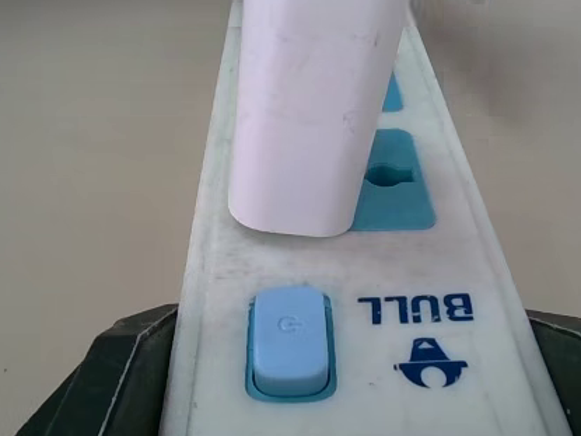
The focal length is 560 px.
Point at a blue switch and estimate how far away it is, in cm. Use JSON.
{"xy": [286, 341], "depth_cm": 8.0}
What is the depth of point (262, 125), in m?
0.082
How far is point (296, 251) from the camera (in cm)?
9.5
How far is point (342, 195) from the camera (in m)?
0.091
